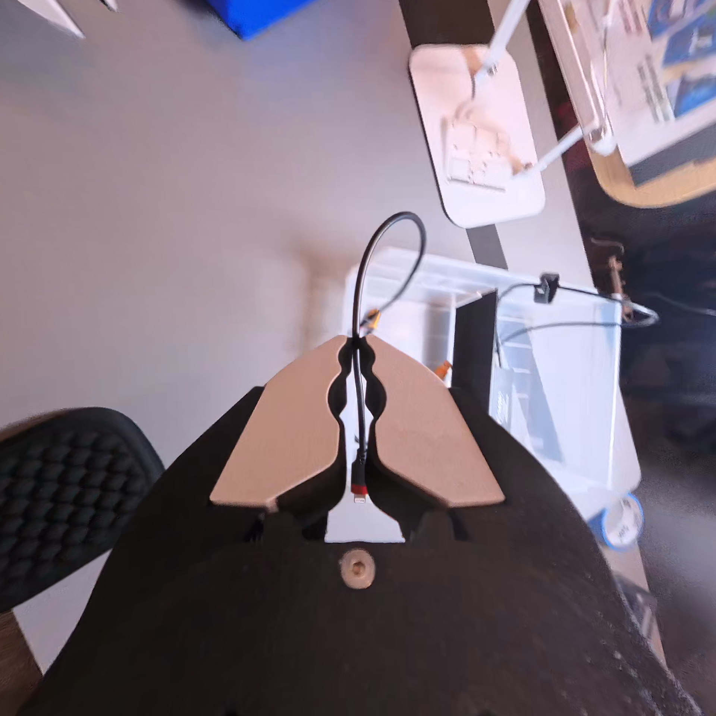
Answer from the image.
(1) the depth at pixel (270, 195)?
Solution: 12.8 inches
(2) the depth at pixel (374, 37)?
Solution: 14.2 inches
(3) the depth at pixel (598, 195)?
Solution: 57.6 inches
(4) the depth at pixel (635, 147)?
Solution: 9.4 inches
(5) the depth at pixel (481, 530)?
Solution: 2.3 inches
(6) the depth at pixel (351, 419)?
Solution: 13.5 inches
